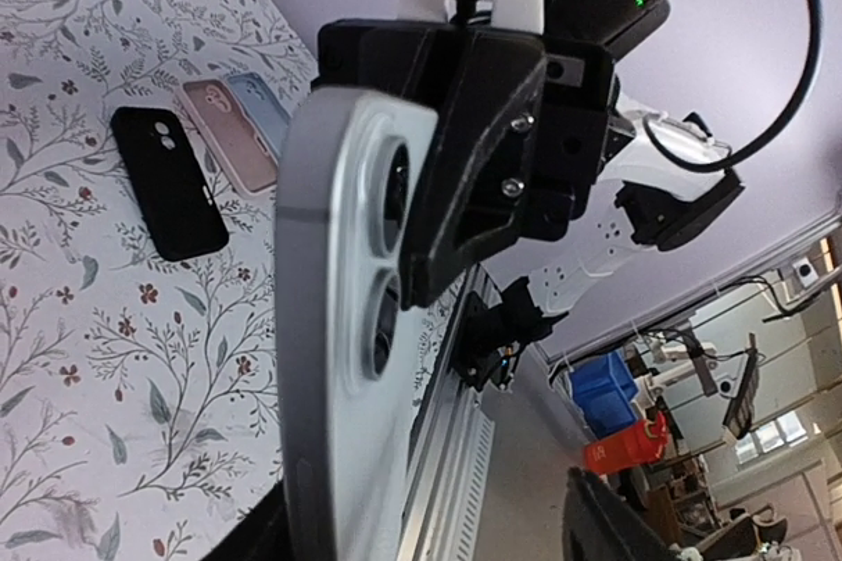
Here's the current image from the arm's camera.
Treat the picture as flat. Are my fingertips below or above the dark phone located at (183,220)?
below

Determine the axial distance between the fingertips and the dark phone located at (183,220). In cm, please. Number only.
27.3

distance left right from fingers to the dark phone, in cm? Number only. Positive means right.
-21.7

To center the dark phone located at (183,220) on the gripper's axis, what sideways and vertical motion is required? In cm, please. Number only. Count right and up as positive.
-21.7, -4.1

